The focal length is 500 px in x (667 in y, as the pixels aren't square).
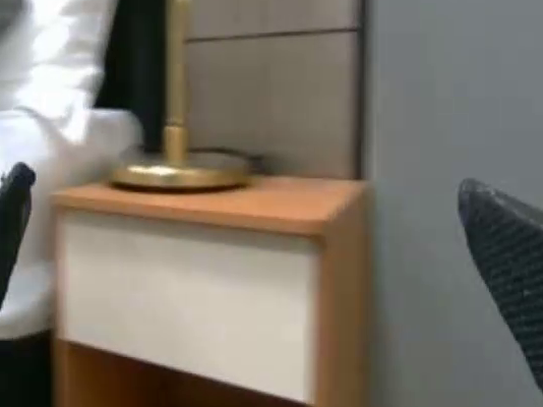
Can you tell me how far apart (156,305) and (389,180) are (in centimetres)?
37.0

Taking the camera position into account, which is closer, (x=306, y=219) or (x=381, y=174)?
(x=306, y=219)

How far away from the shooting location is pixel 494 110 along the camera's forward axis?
694 mm

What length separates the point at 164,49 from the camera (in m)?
0.839

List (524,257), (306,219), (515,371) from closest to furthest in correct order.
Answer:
(524,257)
(306,219)
(515,371)

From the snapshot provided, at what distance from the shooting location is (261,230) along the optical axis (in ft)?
1.742

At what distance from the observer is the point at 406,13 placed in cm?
72.2

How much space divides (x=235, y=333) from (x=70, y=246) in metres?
0.249

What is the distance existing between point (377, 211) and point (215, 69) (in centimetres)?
32.5

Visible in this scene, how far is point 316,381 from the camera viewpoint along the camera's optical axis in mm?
530

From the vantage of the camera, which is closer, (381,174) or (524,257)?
(524,257)

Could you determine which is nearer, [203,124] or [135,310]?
[135,310]

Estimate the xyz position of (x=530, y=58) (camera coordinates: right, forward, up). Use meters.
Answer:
(0.327, 0.674, 0.139)

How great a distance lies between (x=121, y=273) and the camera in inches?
23.97

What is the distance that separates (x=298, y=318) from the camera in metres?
0.530

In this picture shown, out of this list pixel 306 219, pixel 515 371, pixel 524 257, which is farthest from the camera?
pixel 515 371

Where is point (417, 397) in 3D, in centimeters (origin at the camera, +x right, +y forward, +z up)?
(21.3, 76.5, -21.6)

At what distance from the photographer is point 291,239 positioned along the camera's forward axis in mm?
521

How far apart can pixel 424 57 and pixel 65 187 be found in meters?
0.523

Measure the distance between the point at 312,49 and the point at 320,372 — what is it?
0.403 m

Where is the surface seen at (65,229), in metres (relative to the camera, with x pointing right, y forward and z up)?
(-0.275, 0.634, -0.026)

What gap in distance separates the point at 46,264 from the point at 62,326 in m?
0.069

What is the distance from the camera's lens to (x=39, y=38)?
2.314 feet
